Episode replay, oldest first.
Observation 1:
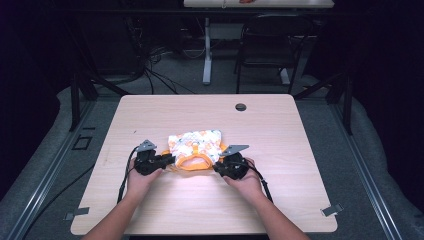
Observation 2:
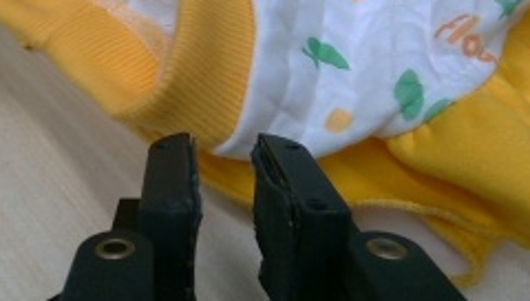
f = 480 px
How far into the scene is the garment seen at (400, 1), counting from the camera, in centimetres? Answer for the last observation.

approx. 11.0 centimetres

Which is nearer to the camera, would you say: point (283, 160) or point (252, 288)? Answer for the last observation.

point (283, 160)

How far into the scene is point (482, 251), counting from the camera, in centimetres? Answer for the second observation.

approx. 12.5 centimetres

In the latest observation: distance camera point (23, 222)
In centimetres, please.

approx. 12.6 centimetres

